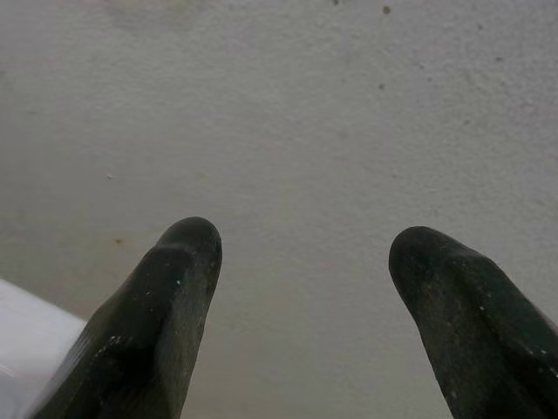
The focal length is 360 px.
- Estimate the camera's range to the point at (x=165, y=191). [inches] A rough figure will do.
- Approximately 11 in.
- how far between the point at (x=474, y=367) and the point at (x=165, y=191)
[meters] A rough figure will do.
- Approximately 0.25 m.
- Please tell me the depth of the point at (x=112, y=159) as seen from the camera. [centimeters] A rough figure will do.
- Approximately 29 cm.
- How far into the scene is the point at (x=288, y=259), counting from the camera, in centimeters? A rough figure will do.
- Approximately 27 cm.
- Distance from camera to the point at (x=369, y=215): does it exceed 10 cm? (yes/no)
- Yes.
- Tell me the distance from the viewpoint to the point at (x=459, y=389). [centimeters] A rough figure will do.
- Approximately 7 cm.
